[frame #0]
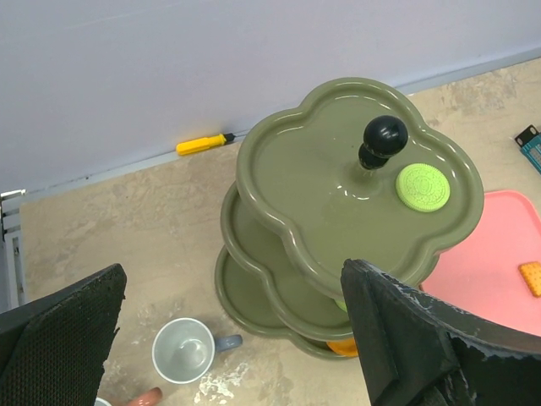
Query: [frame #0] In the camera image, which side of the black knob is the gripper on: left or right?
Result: left
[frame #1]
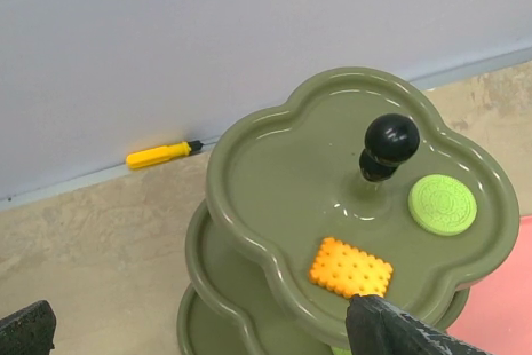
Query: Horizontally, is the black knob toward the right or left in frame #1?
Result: right
